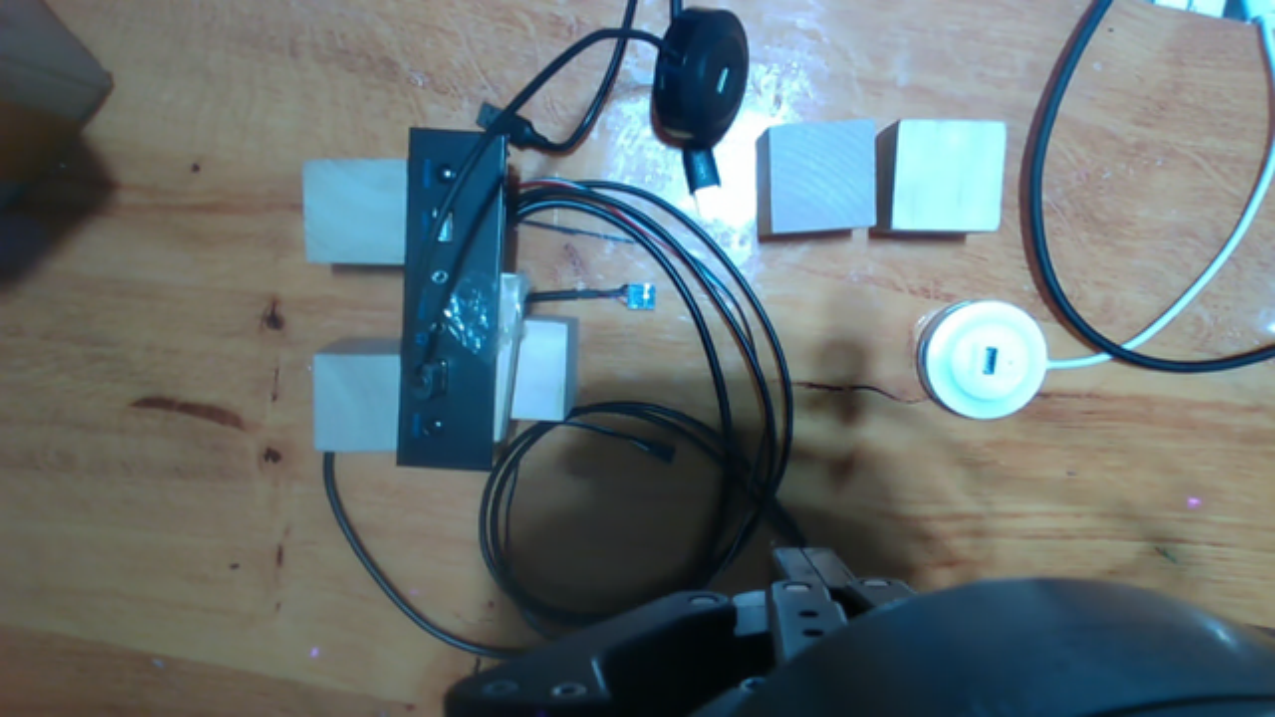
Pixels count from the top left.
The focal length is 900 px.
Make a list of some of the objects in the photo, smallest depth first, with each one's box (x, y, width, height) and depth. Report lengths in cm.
1. black rectangular electronic panel: [396, 129, 112, 341]; 39.4 cm
2. wooden block: [757, 120, 120, 115]; 41.3 cm
3. wooden block: [879, 120, 129, 113]; 41.4 cm
4. wooden block: [303, 159, 105, 106]; 41.9 cm
5. wooden block: [313, 339, 87, 113]; 42.2 cm
6. cardboard box: [0, 0, 112, 207]; 42.6 cm
7. wooden block: [512, 317, 66, 103]; 42.7 cm
8. white round USB device: [918, 301, 130, 119]; 44.9 cm
9. black coiled cable: [323, 181, 482, 478]; 47.6 cm

